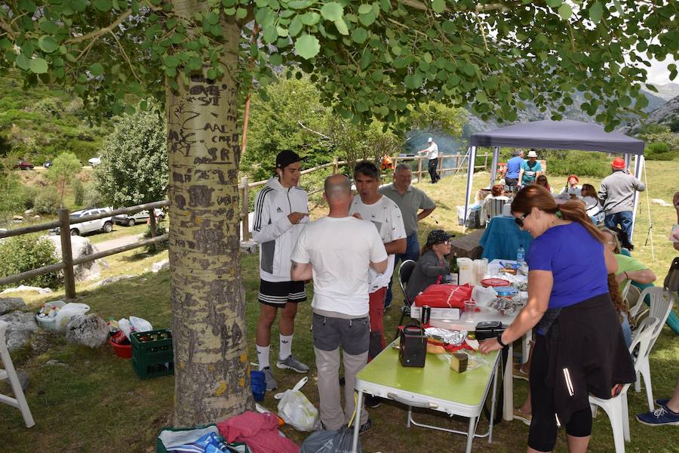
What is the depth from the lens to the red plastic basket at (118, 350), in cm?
491.0
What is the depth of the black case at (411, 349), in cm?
296.7
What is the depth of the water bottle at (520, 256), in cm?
552.0
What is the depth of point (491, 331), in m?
3.352
